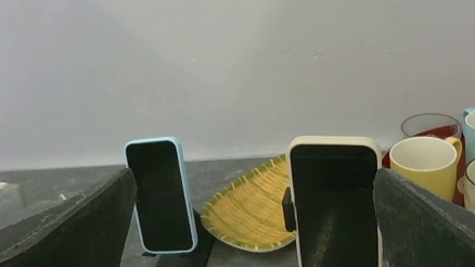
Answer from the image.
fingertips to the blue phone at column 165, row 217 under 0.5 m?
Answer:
yep
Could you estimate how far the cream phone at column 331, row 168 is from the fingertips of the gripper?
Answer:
0.202 m
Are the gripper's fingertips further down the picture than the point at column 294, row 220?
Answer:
nope
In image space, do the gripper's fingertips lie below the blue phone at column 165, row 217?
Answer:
nope
